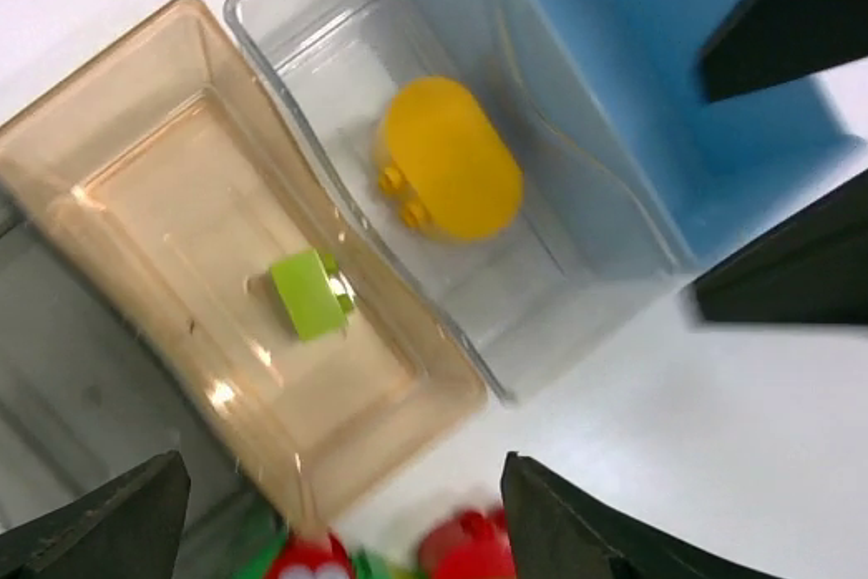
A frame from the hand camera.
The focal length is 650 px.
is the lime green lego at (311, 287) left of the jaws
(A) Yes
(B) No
A
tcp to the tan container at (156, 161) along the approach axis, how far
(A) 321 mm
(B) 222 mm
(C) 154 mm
C
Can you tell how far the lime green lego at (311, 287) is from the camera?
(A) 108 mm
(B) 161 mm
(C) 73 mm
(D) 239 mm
D
